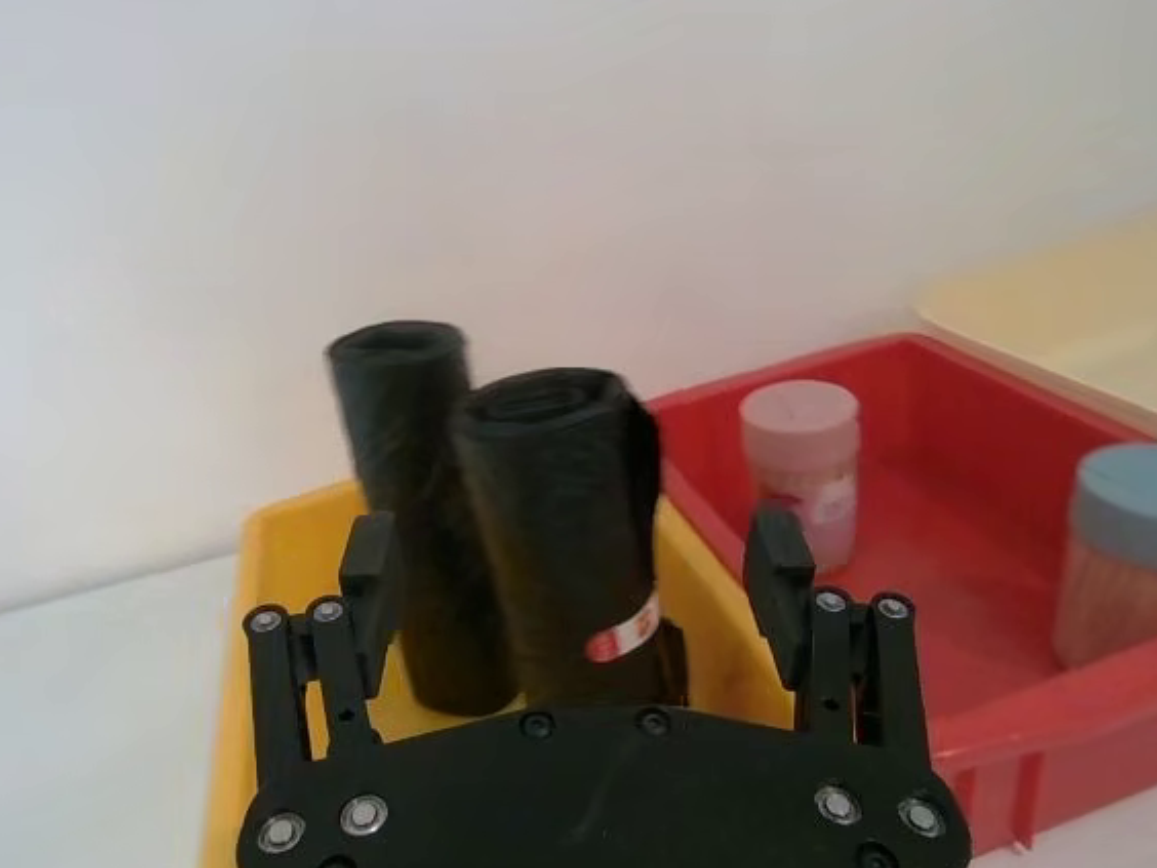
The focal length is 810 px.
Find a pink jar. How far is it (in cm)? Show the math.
Pixel: (801, 423)
Edge pixels: (751, 476), (856, 476)
Apparent size = 856 − 751 = 105 px
Real size ≈ 4.9 cm
Distance from the camera = focal length × real size / apparent size = 810 × 4.9 / 105 = 37.8 cm
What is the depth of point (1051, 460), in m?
0.380
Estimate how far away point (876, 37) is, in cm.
48.5
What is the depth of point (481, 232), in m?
0.449
